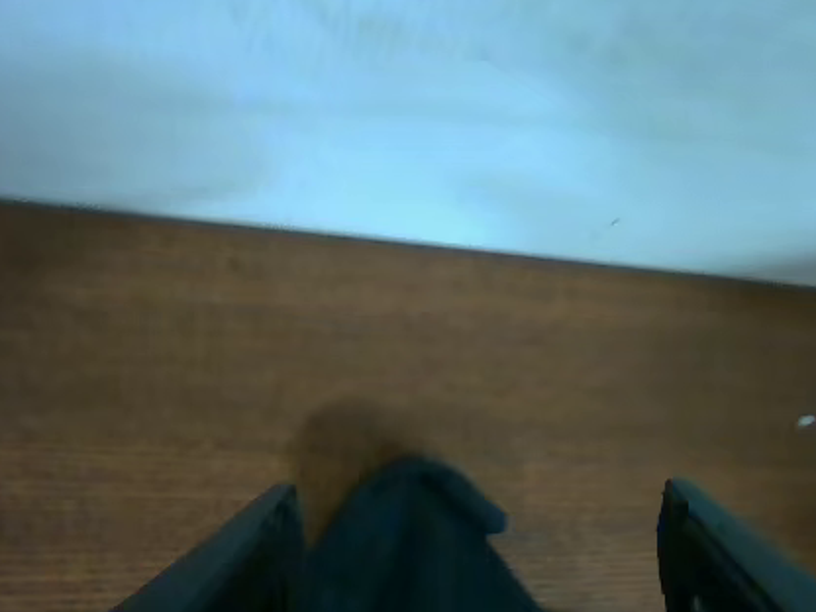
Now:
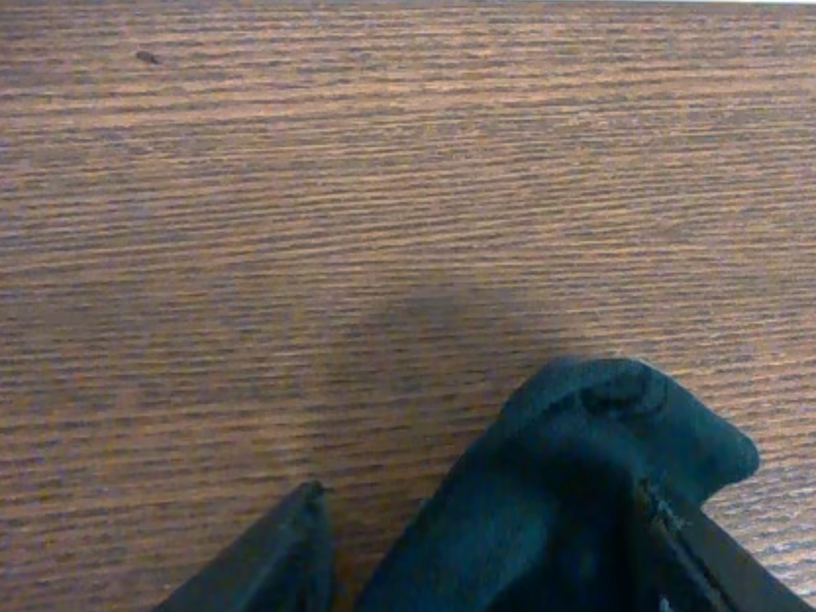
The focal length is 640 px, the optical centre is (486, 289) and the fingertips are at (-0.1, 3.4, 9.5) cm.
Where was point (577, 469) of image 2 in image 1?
[414, 509]
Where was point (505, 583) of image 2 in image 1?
[380, 555]
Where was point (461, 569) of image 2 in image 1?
[357, 544]
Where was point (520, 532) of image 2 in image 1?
[386, 532]
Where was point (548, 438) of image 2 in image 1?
[405, 488]
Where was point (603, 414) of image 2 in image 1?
[428, 485]
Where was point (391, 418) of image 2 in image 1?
[332, 470]
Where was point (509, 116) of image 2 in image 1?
[419, 318]
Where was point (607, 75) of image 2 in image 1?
[476, 299]
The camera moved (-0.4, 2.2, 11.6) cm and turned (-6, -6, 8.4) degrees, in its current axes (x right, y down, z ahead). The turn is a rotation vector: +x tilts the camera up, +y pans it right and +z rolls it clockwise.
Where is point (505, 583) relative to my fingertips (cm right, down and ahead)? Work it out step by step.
In image 1: (380, 555)
Lens distortion: small
Without the rotation = (380, 555) rotated by (6, 6, -8.4) degrees = (484, 485)
Disparity in y = 485 - 583 = -98 px
Pixels from centre = 485 - 289 = 196 px
Depth = (focal length * move down - pixels from centre * move ahead) / disparity = (640 * 2.2 - 196 * 11.6) / (-98) = (1408 - 2273.6) / (-98) = -865.6 / (-98) = 8.8 cm
Right of the camera = (x - centre x) * depth / focal length = (505 - 486) * 8.8 / 640 = 0.3 cm
Down from the camera = (y - centre y) * depth / focal length = (583 - 289) * 8.8 / 640 = 4.0 cm
Offset = (right, down, depth) - fingertips = (0.3, 4.0, 8.8) - (-0.1, 3.4, 9.5) = (0.4, 0.6, -0.7) cm
Between the fingers? yes
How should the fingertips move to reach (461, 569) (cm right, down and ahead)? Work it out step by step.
In image 1: (357, 544)
Lens distortion: small
Without the rotation = (357, 544) rotated by (6, 6, -8.4) degrees = (461, 477)
Disparity in y = 477 - 569 = -92 px
Pixels from centre = 477 - 289 = 188 px
Depth = (focal length * move down - pixels from centre * move ahead) / disparity = (640 * 2.2 - 188 * 11.6) / (-92) = (1408 - 2180.8) / (-92) = -772.8 / (-92) = 8.4 cm
Right of the camera = (x - centre x) * depth / focal length = (461 - 486) * 8.4 / 640 = -0.3 cm
Down from the camera = (y - centre y) * depth / focal length = (569 - 289) * 8.4 / 640 = 3.7 cm
Offset = (right, down, depth) - fingertips = (-0.3, 3.7, 8.4) - (-0.1, 3.4, 9.5) = (-0.2, 0.3, -1.1) cm
Between the fingers? yes
